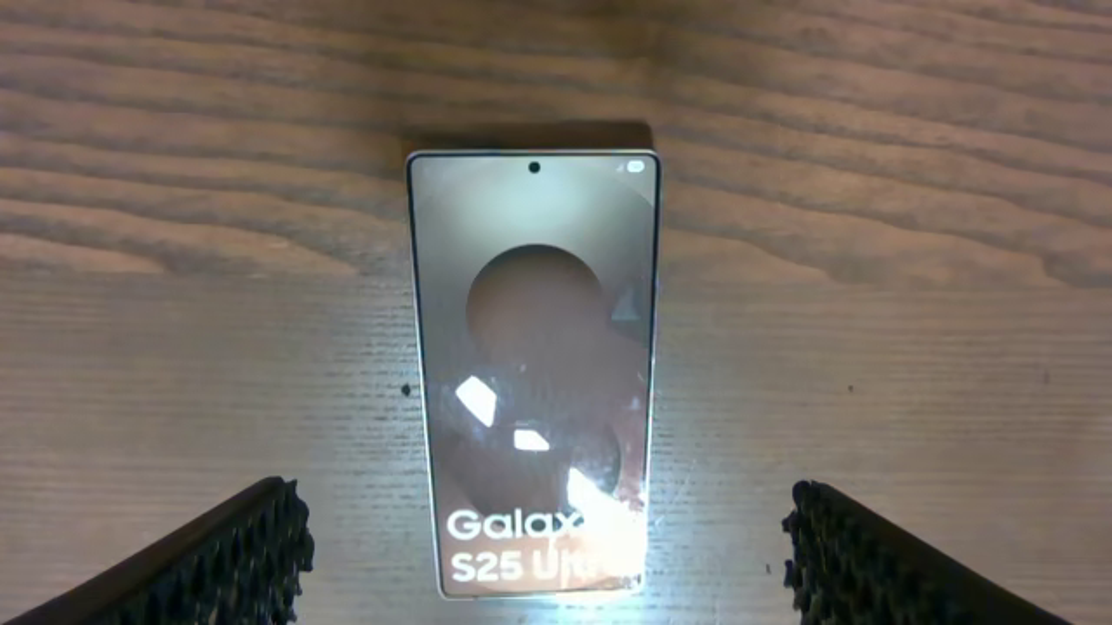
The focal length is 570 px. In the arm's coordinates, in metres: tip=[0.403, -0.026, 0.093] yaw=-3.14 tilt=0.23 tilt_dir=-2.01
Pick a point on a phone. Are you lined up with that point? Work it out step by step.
Phone: pixel (529, 348)
Spot straight below the gripper: (529, 343)
Offset right in the image ≈ -0.001 m
Offset up in the image ≈ -0.001 m
Image right, in the arm's axes = (cos(yaw), sin(yaw)) = (cos(-3.14), sin(-3.14)) = (-1.000, -0.002)
Image up, in the arm's axes = (-sin(yaw), cos(yaw)) = (0.002, -1.000)
Move = offset right × image right + offset up × image up = -0.001 × (-1.000, -0.002) + (-0.001) × (0.002, -1.000) = (0.001, 0.001) m
Goal = tip + move = (0.403, -0.026) + (0.001, 0.001) = (0.404, -0.025) m
Distance to move = √(0.001² + 0.001²) = 0.001 m
Lined up (within 0.02 m)? 0.001 < 0.02, so yes
